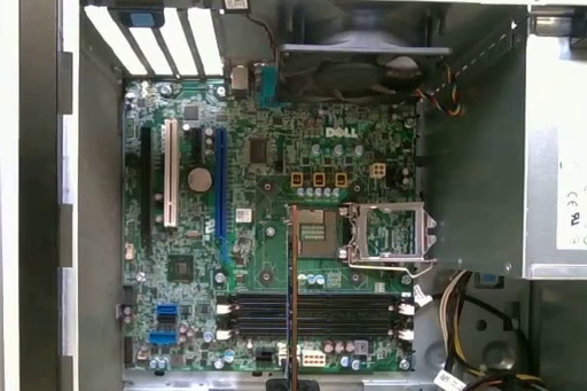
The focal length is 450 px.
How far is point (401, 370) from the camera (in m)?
0.387
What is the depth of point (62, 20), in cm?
22.1
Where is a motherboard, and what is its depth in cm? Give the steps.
Pixel: (220, 157)
Endpoints: (266, 370), (269, 99)
Size in pixels = √((269 - 266)² + (370 - 99)²) = 271 px
Real size ≈ 22.6 cm
Depth = focal length · real size / size in pixels = 450 · 22.6 / 271 = 37.5 cm
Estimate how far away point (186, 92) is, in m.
0.375
